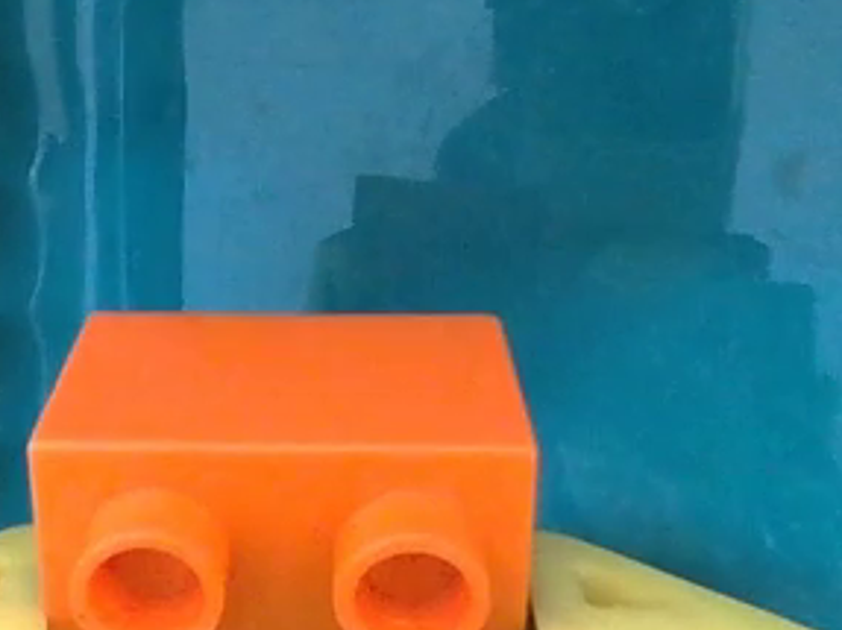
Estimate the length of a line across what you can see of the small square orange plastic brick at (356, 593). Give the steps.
Real size ≈ 3.1 cm
Edges: (42, 593), (529, 593)
Size in the image = 529 - 42 = 487 px
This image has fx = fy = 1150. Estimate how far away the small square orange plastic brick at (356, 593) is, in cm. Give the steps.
Depth = focal length * real size / size in the image = 1150 * 3.1 / 487 = 7.3 cm
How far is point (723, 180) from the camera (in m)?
0.120
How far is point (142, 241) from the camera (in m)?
0.133
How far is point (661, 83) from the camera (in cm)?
12.1
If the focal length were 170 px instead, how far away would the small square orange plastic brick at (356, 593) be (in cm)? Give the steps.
Depth = focal length * real size / size in the image = 170 * 3.1 / 487 = 1.1 cm
